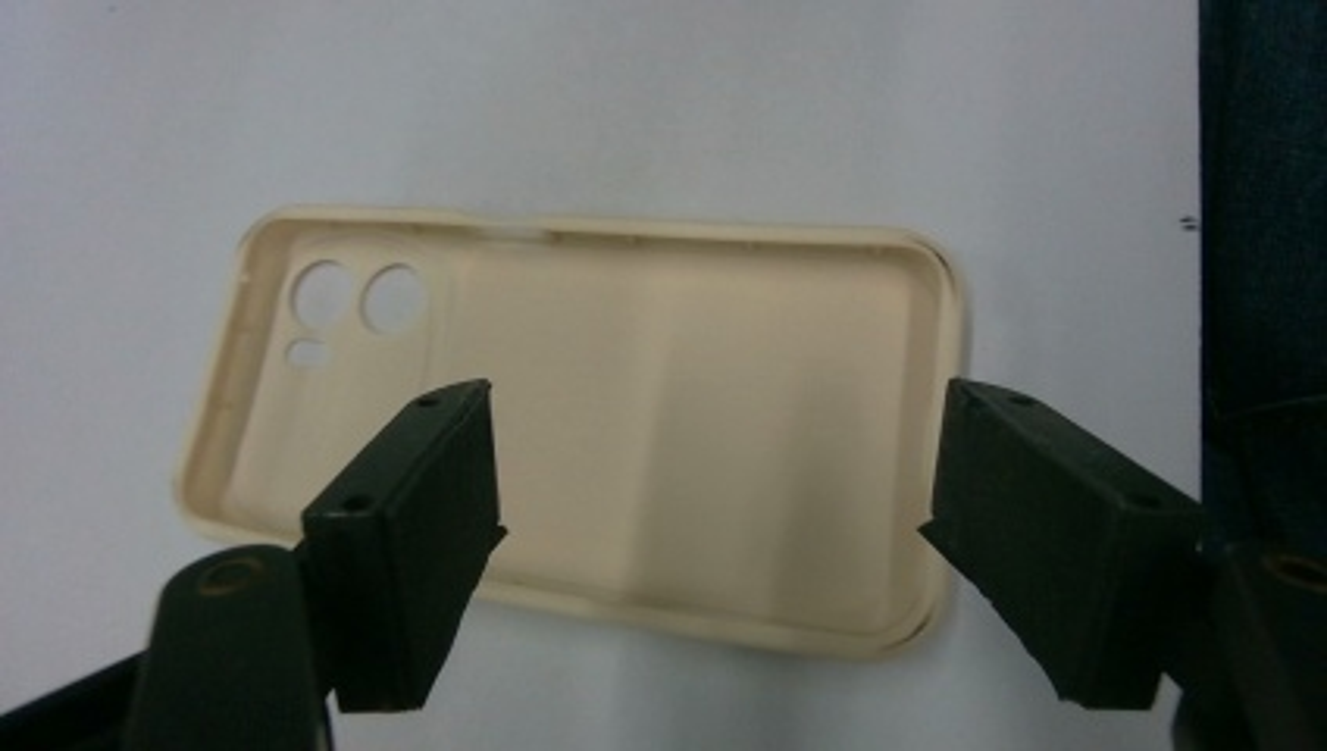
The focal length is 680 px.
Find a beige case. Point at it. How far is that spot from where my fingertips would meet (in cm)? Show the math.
Where the fingertips would meet: at (720, 421), depth: about 11.4 cm
Beige case: at (715, 364), depth: about 14.7 cm
Ahead = object depth - fingertip depth = 14.7 - 11.4 = 3.3 cm
Right of the fingertips: about 0.2 cm
Down from the fingertips: about -1.0 cm
Total distance = sqrt(ahead^2 + right^2 + down^2) = sqrt(3.3^2 + 0.2^2 + (-1.0)^2) = 3.5 cm
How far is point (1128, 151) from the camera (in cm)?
13.8
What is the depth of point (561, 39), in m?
0.177
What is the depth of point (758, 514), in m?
0.137
